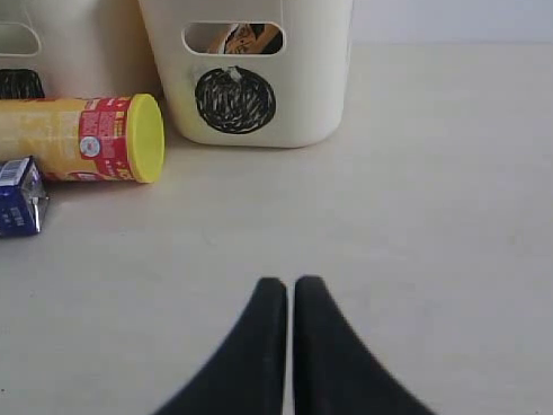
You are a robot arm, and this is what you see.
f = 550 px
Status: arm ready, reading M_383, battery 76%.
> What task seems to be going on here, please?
The gripper may be about to pick up or sort items on the table, though it isn't holding anything yet.
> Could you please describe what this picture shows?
A dark two-fingered gripper points over a pale tabletop, with a yellow and red tube, a small dark blue package and white bins with oval openings towards the back left.
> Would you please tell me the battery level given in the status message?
The battery level is 76%.
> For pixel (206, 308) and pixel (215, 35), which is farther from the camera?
Pixel (215, 35)
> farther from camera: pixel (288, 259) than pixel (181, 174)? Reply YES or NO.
NO
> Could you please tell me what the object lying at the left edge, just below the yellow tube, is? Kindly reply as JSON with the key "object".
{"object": "small dark blue package"}
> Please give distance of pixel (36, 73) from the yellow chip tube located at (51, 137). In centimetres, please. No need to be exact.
7 cm
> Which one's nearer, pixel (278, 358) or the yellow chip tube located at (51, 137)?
Pixel (278, 358)
